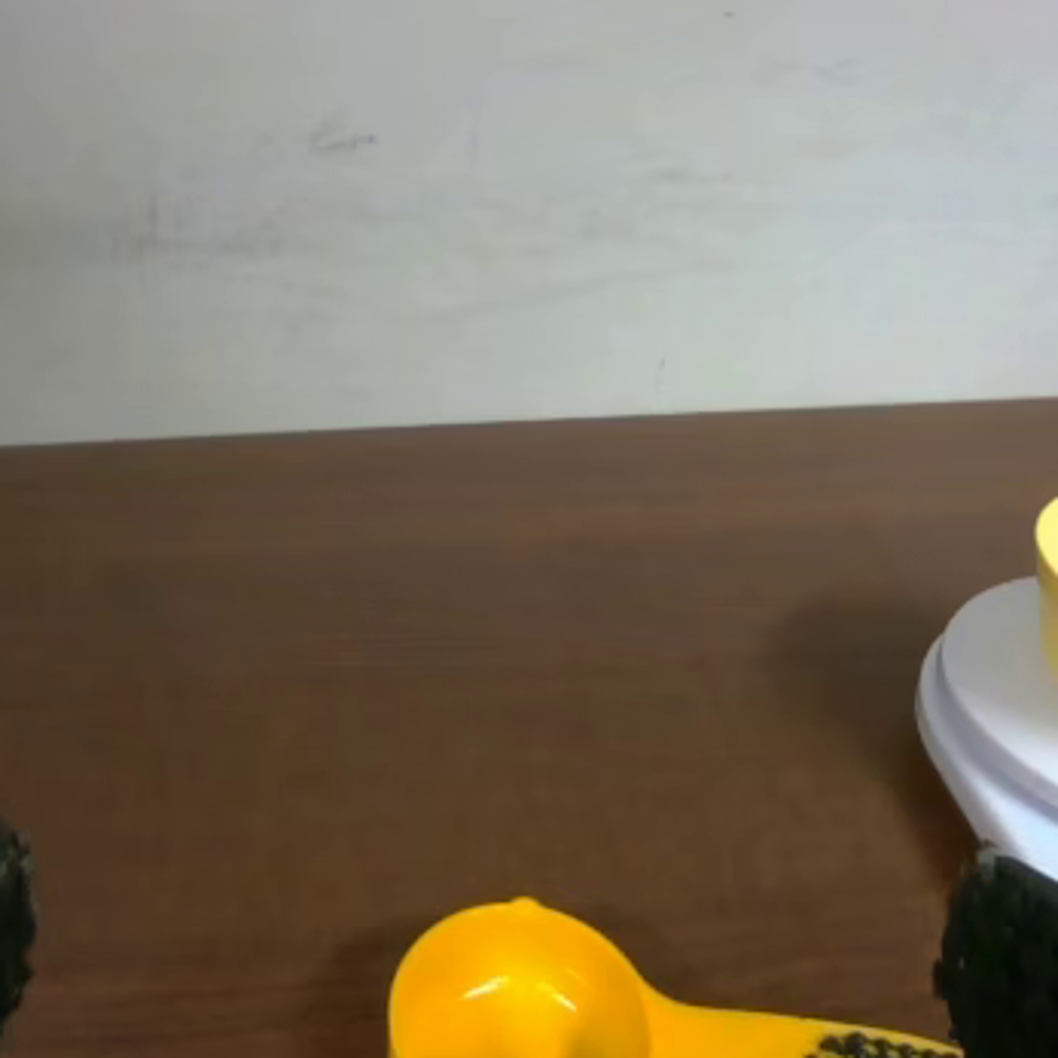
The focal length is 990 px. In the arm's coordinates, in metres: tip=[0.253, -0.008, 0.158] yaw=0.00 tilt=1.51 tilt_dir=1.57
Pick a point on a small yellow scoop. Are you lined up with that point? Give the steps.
Small yellow scoop: pixel (525, 1010)
Spot straight below the gripper: below the image
Offset right in the image ≈ 0.000 m
Offset up in the image ≈ 0.097 m
Image right, in the arm's axes = (cos(yaw), sin(yaw)) = (cos(0.00), sin(0.00)) = (1.000, 0.000)
Image up, in the arm's axes = (-sin(yaw), cos(yaw)) = (0.000, 1.000)
Move = offset right × image right + offset up × image up = 0.000 × (1.000, 0.000) + 0.097 × (0.000, 1.000) = (0.000, 0.097) m
Target = tip + move = (0.253, -0.008) + (0.000, 0.097) = (0.253, 0.089) m
Distance to move = √(0.000² + 0.097²) = 0.097 m
Lined up (within 0.02 m)? 0.097 ≥ 0.02, so no
